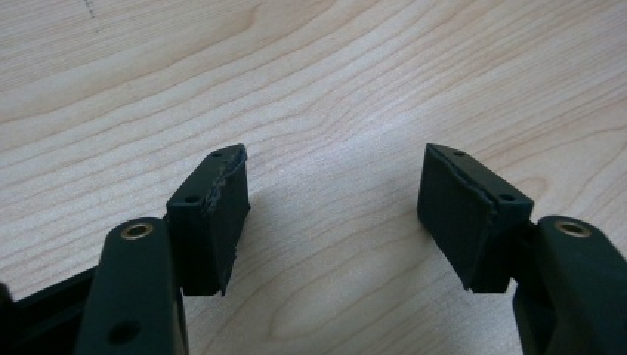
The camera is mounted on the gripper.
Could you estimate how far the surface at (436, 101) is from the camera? Depth: 129 mm.
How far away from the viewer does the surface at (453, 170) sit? Its depth is about 82 mm.
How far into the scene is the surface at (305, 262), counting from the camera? About 100 mm from the camera.
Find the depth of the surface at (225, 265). It's about 79 mm away.
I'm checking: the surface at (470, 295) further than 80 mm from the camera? yes
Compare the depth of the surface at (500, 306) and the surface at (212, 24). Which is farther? The surface at (212, 24) is the more distant one.
